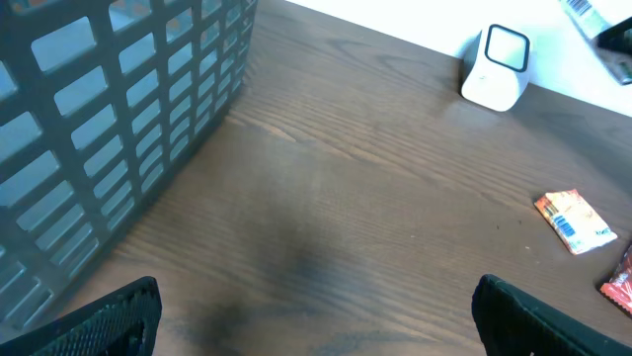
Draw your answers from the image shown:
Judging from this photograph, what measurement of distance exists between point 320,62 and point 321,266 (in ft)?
1.038

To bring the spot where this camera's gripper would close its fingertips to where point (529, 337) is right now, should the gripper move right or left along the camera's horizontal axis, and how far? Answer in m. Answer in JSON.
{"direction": "right", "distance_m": 0.048}

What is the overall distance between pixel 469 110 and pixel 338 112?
230mm

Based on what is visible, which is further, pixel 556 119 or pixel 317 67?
pixel 556 119

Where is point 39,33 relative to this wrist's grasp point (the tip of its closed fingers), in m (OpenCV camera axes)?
(-0.097, -0.085, 0.016)

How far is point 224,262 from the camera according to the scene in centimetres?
27.3

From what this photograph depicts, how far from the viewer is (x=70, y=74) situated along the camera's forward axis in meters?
0.129

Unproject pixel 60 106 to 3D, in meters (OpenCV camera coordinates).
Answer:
(-0.113, -0.032, 0.138)

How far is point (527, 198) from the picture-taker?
0.418 metres

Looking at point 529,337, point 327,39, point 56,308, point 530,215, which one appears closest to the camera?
point 529,337

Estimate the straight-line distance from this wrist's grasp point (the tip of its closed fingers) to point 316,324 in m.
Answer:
0.188

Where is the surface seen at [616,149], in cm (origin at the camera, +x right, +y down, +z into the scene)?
(51.5, -5.0, 54.9)

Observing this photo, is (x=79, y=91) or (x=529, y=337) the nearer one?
(x=529, y=337)

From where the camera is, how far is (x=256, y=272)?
275 mm

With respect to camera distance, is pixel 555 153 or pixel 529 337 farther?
pixel 555 153

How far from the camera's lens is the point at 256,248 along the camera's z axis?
0.944 ft

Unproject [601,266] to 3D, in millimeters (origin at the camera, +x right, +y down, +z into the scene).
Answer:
(336, 104, 377)

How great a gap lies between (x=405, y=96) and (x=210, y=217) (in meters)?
0.339

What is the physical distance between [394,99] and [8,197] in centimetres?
43.7

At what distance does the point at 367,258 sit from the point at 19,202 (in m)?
0.256

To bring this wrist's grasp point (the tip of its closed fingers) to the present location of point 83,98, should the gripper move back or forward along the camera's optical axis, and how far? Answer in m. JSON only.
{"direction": "forward", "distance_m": 0.054}

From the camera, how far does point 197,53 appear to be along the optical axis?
21.6cm

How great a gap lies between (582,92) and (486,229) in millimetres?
476

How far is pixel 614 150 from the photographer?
54.4cm

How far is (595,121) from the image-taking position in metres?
0.595

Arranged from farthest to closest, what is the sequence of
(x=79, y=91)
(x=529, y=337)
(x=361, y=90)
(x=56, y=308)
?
(x=361, y=90), (x=56, y=308), (x=79, y=91), (x=529, y=337)

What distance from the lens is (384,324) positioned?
0.277m
